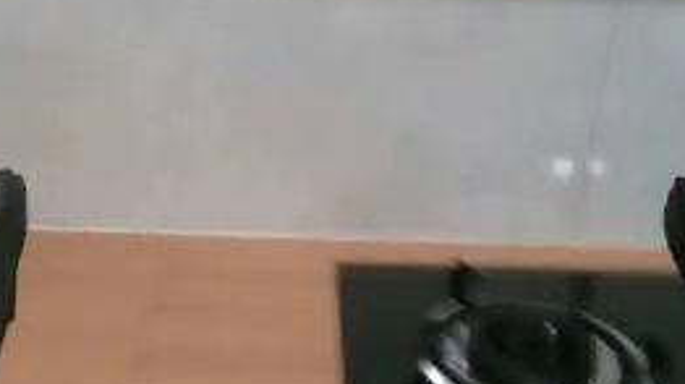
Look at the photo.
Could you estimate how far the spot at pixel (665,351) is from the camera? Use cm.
About 80.0 centimeters
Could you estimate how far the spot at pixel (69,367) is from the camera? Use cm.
About 73.4 centimeters
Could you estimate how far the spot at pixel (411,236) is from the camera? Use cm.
About 102.5 centimeters
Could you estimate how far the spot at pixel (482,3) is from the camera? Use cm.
About 91.2 centimeters
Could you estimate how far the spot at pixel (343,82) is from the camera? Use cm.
About 93.9 centimeters
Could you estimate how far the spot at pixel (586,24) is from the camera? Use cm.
About 92.8 centimeters
